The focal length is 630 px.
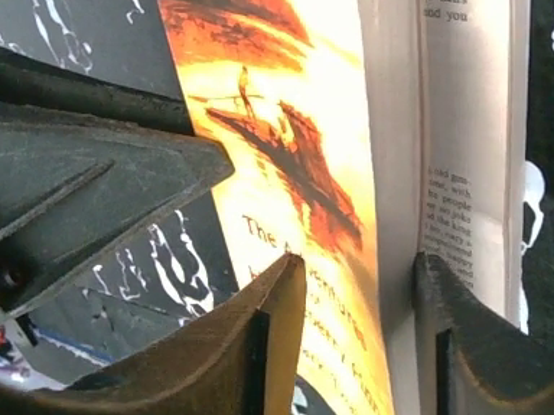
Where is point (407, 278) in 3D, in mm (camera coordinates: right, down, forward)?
(33, 18, 156)

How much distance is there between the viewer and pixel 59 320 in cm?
46.8

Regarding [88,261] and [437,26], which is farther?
[88,261]

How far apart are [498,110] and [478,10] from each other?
25mm

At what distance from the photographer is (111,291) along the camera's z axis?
379 millimetres

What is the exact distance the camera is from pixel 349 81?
13.7 centimetres

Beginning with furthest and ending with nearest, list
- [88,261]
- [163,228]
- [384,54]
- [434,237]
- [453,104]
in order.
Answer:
[163,228] > [88,261] > [434,237] > [453,104] > [384,54]

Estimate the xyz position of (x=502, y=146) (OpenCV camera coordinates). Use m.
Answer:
(0.058, -0.016, 0.153)

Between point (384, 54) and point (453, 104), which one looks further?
point (453, 104)

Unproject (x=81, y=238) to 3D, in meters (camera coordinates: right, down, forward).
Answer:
(-0.057, 0.009, 0.199)

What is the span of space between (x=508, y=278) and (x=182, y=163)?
10.2 centimetres

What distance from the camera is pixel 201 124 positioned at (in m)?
0.203

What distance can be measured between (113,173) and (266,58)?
6.1 centimetres

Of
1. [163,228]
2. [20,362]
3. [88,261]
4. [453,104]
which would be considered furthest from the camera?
[20,362]

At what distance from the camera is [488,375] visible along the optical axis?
73 mm

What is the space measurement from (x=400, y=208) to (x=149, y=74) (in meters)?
0.129

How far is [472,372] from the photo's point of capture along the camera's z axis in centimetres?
7.3

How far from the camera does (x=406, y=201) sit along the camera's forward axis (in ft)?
0.494

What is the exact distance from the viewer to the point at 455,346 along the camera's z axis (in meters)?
0.085

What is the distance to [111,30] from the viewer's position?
24.2cm

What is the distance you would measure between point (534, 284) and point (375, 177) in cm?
7.0

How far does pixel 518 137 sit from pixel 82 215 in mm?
127
